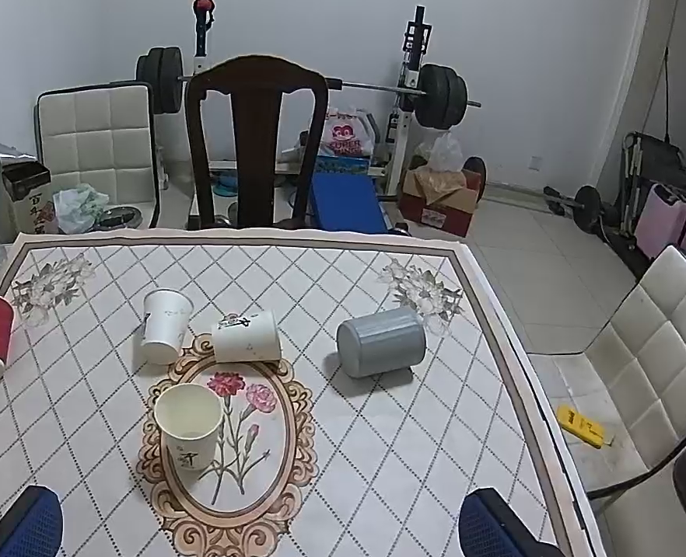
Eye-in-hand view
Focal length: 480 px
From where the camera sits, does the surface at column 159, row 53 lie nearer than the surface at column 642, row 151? Yes
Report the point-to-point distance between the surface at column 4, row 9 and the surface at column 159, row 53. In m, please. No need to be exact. Just about 1.0 m.
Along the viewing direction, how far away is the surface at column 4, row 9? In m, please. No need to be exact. 1.0 m, roughly.
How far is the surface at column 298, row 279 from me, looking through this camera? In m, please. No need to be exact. Somewhere near 0.8 m.
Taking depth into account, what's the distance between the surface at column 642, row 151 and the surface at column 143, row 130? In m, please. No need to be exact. About 3.0 m.
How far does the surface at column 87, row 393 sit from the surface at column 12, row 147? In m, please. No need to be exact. 1.1 m
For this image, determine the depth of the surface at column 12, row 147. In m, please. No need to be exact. 1.2 m from the camera.
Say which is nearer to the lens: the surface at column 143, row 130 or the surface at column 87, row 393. the surface at column 87, row 393
